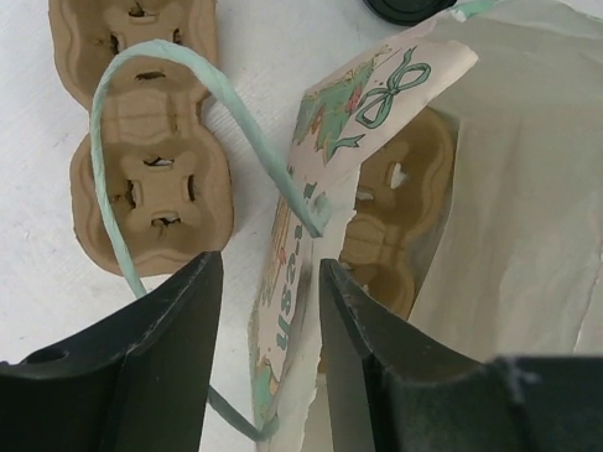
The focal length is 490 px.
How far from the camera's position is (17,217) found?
0.382 m

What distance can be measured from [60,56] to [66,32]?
0.015 meters

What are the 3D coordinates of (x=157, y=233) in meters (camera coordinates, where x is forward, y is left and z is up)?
(0.355, 0.106, -0.005)

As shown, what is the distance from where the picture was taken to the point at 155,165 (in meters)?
0.362

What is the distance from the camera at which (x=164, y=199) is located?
1.199ft

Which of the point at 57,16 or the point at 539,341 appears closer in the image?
the point at 539,341

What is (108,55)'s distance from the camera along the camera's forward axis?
335mm

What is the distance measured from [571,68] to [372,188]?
8.72 inches

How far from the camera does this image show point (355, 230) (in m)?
0.362

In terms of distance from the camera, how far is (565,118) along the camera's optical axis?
231 mm

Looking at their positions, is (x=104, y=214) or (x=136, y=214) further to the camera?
(x=136, y=214)

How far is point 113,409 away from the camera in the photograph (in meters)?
0.062

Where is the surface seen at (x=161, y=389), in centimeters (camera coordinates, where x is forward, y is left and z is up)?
(8.4, 2.4, -2.8)

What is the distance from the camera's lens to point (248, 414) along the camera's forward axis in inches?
16.85

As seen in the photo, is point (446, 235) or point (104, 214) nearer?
point (104, 214)

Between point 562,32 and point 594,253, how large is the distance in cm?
10.0

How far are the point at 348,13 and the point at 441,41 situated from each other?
0.827ft
